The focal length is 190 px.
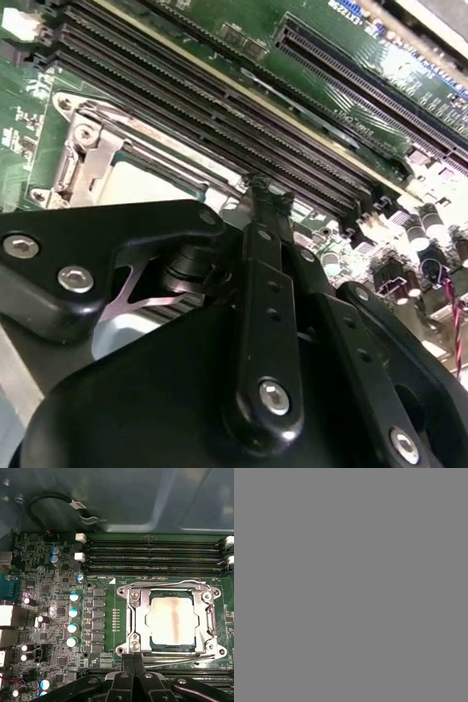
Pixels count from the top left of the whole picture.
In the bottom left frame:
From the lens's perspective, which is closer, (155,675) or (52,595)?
(155,675)

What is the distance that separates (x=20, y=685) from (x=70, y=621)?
0.224 feet

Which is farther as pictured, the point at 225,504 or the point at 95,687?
the point at 225,504

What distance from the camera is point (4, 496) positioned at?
0.467ft

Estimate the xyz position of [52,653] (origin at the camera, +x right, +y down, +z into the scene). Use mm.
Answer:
(-60, 63, 178)

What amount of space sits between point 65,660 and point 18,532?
12.1cm

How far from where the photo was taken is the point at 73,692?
0.308 ft

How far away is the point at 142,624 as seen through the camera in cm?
17.7

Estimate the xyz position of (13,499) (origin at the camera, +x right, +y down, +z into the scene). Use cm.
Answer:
(-8.1, -6.6, 15.1)

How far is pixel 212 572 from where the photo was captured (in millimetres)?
191

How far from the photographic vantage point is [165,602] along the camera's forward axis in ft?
0.590

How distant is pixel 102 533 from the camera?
0.207 meters

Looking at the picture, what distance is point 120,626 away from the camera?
183 millimetres

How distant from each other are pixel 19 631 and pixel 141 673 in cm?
12.5

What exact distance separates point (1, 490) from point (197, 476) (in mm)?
137

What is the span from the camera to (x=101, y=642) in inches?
6.99

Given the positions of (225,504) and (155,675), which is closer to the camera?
(155,675)

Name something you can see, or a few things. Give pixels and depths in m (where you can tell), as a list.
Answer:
- thin wire lever [180,662]
- cpu cover [169,591]: 0.188 m
